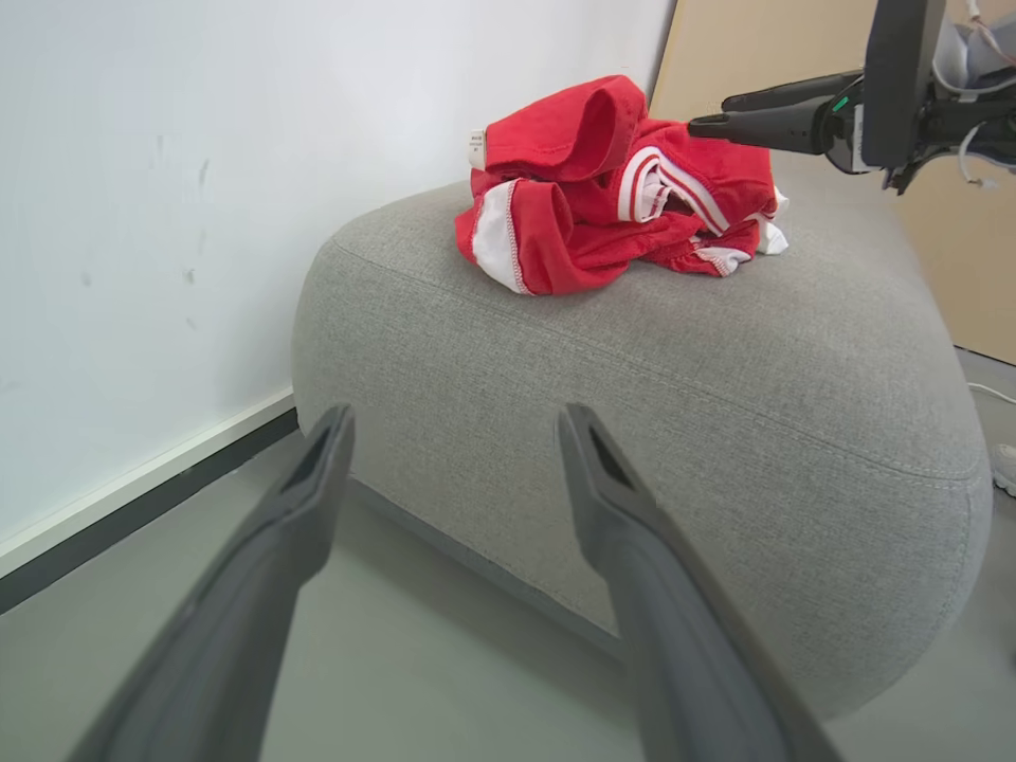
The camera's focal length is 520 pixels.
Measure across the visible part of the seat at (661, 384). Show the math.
Actual span ≈ 50.6 cm
Endpoints: (317, 255), (992, 509)
Span in pixels = √((992 − 317)² + (509 − 255)²) = 721 px
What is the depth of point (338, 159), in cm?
58.3
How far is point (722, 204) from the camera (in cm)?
38.6
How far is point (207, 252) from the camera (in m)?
0.494
